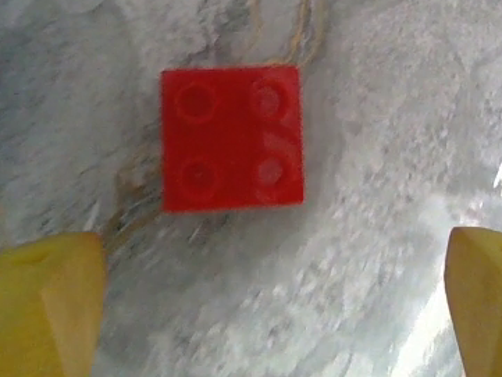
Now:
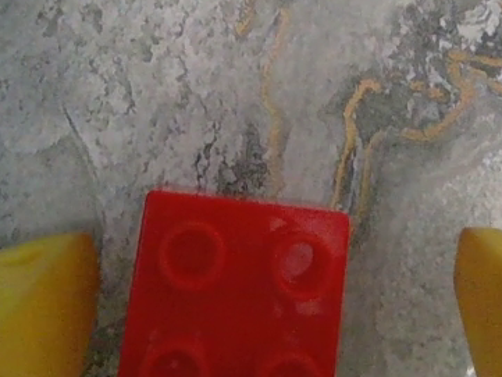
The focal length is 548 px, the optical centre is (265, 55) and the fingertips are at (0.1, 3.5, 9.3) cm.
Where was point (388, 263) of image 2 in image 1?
[342, 71]
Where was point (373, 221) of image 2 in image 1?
[328, 43]
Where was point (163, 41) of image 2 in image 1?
out of view
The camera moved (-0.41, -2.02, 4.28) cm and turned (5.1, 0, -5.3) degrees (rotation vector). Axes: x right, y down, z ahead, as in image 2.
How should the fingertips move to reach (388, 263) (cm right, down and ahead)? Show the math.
Match in image 1: (342, 71)
Lens distortion: small
Corrected for the turn = (342, 71) rotated by (-5.1, 0, 5.3) degrees = (338, 127)
Parallax in y = 127 - 263 = -136 px
Pixels from centre = 127 - 55 = 72 px
Depth = (focal length × move down - pixels from centre × move ahead) / parallax = (548 × (-2.02) - 72 × 4.28) / (-136) = (-1106.96 - 308.16) / (-136) = -1415.12 / (-136) = 10.4 cm
Right of the camera = (x - centre x) × depth / focal length = (388 - 265) × 10.4 / 548 = 2.3 cm
Down from the camera = (y - centre y) × depth / focal length = (263 - 55) × 10.4 / 548 = 3.9 cm
From the fingertips = (right, down, depth) - fingertips = (2.3, 3.9, 10.4) - (0.1, 3.5, 9.3) = (2.2, 0.4, 1.1) cm
Between the fingers? maybe
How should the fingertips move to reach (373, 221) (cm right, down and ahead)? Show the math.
Match in image 1: (328, 43)
Lens distortion: small
Corrected for the turn = (328, 43) rotated by (-5.1, 0, 5.3) degrees = (327, 98)
Parallax in y = 98 - 221 = -123 px
Pixels from centre = 98 - 55 = 43 px
Depth = (focal length × move down - pixels from centre × move ahead) / parallax = (548 × (-2.02) - 43 × 4.28) / (-123) = (-1106.96 - 184.04) / (-123) = -1291 / (-123) = 10.5 cm
Right of the camera = (x - centre x) × depth / focal length = (373 - 265) × 10.5 / 548 = 2.1 cm
Down from the camera = (y - centre y) × depth / focal length = (221 - 55) × 10.5 / 548 = 3.2 cm
From the fingertips = (right, down, depth) - fingertips = (2.1, 3.2, 10.5) - (0.1, 3.5, 9.3) = (2.0, -0.3, 1.2) cm
Between the fingers? maybe
